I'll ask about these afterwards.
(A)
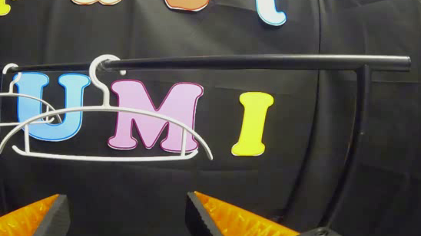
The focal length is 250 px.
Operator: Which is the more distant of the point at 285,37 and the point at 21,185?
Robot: the point at 285,37
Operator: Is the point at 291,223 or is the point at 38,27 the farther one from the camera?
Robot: the point at 291,223
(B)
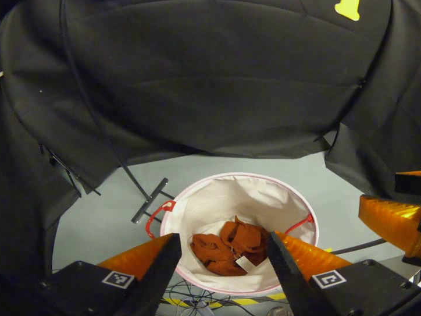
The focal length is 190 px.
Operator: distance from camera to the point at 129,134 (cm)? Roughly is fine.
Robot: 89 cm
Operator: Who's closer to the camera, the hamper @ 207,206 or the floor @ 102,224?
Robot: the hamper
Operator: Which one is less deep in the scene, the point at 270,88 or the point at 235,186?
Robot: the point at 235,186
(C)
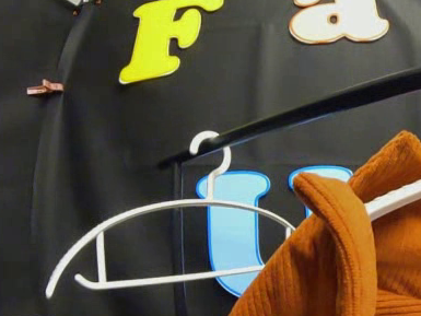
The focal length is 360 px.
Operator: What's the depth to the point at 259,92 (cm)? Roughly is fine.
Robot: 81 cm
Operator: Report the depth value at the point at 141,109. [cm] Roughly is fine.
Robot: 92 cm
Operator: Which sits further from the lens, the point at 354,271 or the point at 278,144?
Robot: the point at 278,144
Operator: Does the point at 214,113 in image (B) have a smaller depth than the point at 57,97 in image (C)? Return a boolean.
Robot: true
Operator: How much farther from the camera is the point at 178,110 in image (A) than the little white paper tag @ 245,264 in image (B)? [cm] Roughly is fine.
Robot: 50 cm
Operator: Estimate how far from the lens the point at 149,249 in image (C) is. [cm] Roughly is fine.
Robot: 81 cm
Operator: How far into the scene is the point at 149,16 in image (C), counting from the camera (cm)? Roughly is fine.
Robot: 101 cm
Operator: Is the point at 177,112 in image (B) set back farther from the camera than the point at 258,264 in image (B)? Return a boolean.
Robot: true
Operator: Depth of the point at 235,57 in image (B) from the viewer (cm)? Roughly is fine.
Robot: 57 cm
